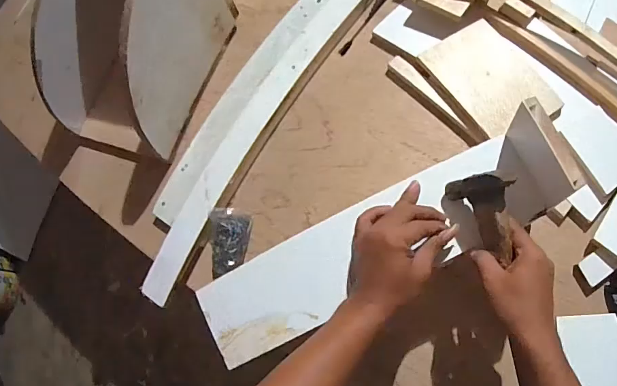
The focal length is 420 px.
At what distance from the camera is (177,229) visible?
0.663 metres

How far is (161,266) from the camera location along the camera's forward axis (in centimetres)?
64.9

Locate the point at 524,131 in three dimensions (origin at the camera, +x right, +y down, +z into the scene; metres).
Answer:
(0.254, -0.081, 0.452)

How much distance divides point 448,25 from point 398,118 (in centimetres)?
19.5

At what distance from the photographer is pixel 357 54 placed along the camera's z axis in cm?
71.1

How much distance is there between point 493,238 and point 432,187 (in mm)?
104

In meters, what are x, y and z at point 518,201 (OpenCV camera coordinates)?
(0.253, 0.006, 0.464)

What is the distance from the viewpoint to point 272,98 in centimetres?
67.9

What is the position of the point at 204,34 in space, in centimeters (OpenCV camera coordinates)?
(-19.7, -28.0, 69.5)

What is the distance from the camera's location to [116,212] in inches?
29.10

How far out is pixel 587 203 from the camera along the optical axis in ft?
1.758

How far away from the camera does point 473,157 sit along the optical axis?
490 millimetres

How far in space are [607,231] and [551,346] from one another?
288mm

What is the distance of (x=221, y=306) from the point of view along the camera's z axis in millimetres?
527

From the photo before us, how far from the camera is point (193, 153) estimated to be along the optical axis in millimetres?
713
